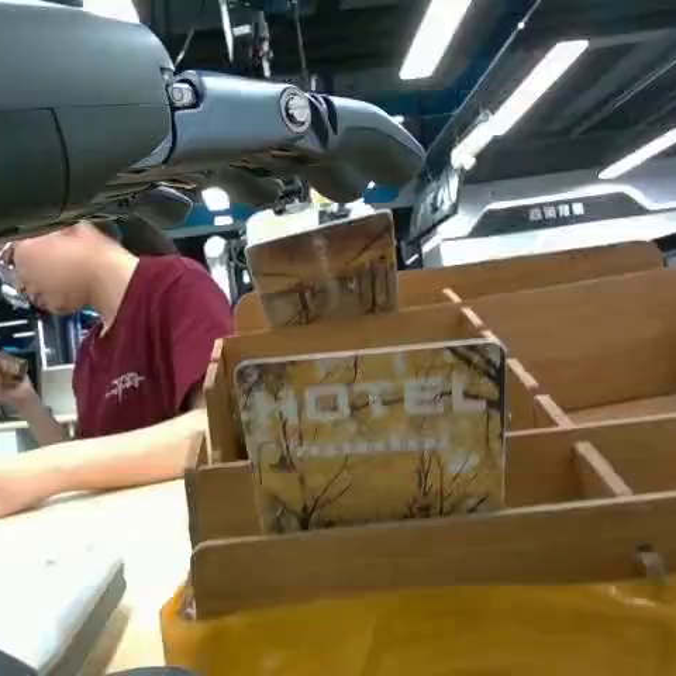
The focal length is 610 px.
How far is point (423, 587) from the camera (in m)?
0.122
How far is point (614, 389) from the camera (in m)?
0.233
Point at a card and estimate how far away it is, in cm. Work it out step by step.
Pixel: (373, 423)
Edges: (248, 448), (503, 424)
Span in the image = √((503 - 248)² + (448 - 424)²) = 256 px
Real span ≈ 5.0 cm
Distance from the camera = focal length × real span / span in the image = 610 × 5.0 / 256 = 11.9 cm
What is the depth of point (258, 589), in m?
0.125
